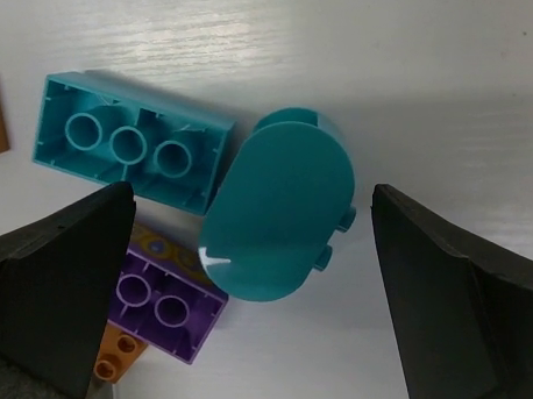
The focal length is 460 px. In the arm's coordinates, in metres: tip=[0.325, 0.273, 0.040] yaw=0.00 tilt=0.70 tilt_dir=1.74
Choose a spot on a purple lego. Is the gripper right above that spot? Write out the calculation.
Purple lego: pixel (166, 301)
Spot straight below the gripper: (250, 194)
Offset right in the image: about -0.033 m
Offset up in the image: about -0.045 m
Image right, in the arm's axes = (cos(yaw), sin(yaw)) = (cos(0.00), sin(0.00)) = (1.000, 0.000)
Image up, in the arm's axes = (-sin(yaw), cos(yaw)) = (0.000, 1.000)
Move = offset right * image right + offset up * image up = -0.033 * (1.000, 0.000) + (-0.045) * (0.000, 1.000) = (-0.033, -0.045) m
Target = tip + move = (0.325, 0.273) + (-0.033, -0.045) = (0.292, 0.228) m
Distance to move = sqrt((-0.033)^2 + (-0.045)^2) = 0.056 m
Lined up (within 0.02 m)? 0.056 >= 0.02, so no
